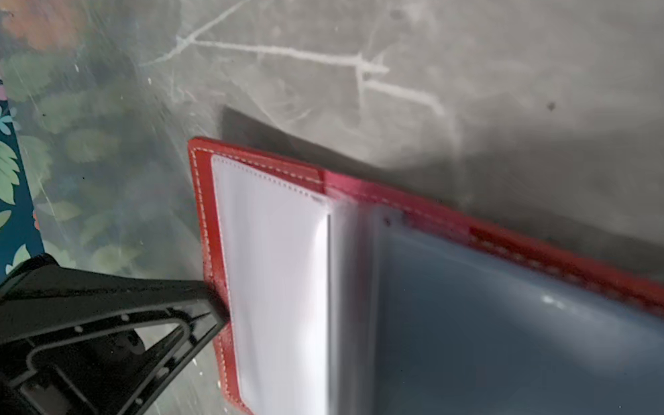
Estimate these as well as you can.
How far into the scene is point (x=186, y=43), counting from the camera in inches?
6.3 inches
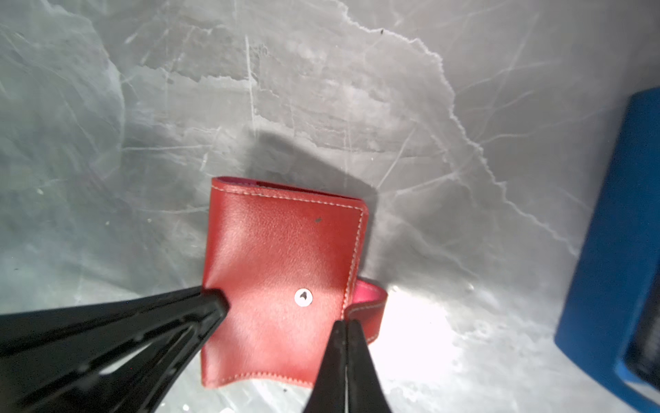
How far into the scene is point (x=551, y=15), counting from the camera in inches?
3.7 inches
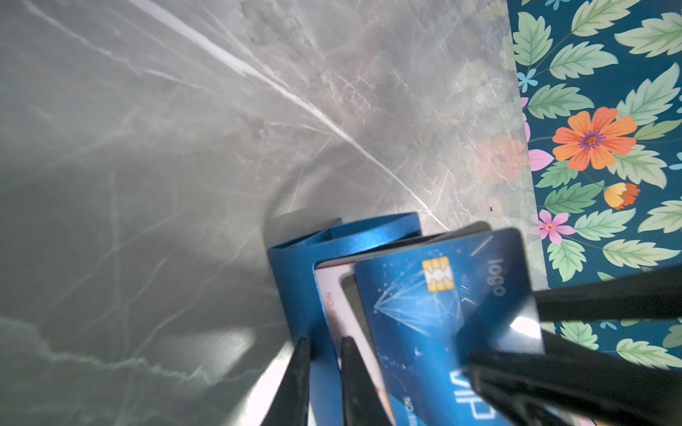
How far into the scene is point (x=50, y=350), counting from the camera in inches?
2.4 inches
